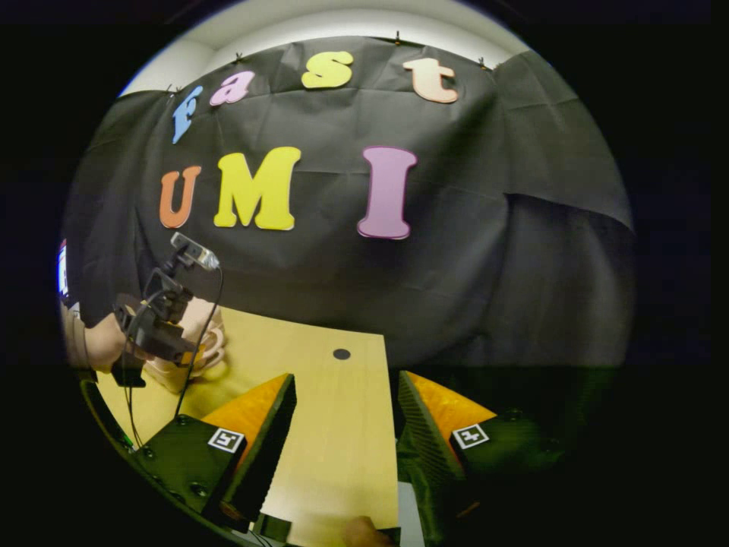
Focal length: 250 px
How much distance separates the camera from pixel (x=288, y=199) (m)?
Looks like 0.759 m.
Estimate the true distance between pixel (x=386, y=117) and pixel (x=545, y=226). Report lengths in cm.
Approximately 65.1 cm.
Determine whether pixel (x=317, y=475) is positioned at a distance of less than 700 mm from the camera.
Yes.
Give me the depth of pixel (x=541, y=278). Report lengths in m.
Roughly 0.691 m from the viewpoint.
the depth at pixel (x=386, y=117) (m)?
Roughly 0.672 m from the viewpoint.
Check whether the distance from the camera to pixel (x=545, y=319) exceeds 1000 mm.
No.
